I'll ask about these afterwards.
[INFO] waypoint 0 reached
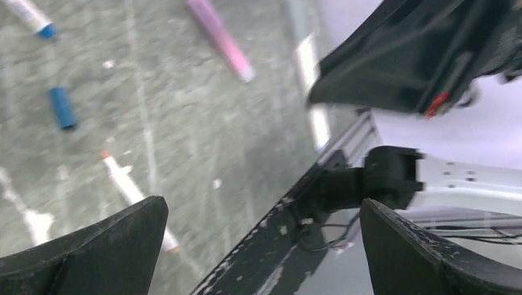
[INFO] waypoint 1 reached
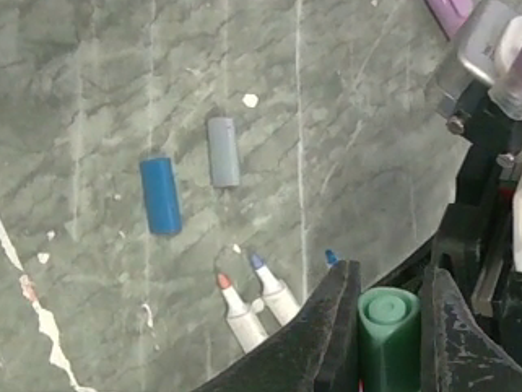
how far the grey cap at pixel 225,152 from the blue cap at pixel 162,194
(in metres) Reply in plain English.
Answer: I'd say 0.034 metres.
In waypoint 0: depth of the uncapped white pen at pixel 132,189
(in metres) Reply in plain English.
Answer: I'd estimate 0.306 metres.
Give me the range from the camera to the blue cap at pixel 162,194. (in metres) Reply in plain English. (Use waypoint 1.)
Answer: The depth is 0.303 metres.
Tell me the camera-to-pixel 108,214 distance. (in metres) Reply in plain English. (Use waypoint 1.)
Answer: The depth is 0.300 metres.
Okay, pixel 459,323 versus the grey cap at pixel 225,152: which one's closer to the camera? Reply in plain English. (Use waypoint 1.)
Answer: The closer one is pixel 459,323.
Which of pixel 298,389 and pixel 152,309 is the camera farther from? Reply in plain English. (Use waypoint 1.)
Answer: Pixel 152,309 is further away.
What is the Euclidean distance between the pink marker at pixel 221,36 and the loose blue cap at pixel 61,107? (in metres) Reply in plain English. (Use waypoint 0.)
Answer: Close to 0.209 metres.
